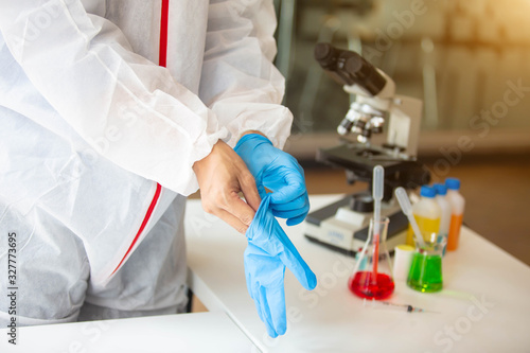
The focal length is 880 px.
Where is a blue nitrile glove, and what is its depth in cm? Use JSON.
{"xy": [271, 268], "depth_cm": 121.4}
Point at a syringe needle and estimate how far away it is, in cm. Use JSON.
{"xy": [396, 306], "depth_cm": 142.3}
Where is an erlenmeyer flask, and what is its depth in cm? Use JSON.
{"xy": [373, 265], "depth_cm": 147.0}
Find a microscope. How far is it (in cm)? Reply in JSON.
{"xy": [366, 154], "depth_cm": 169.9}
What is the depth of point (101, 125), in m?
1.189
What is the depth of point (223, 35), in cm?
140.0
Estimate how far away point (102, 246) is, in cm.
128.6
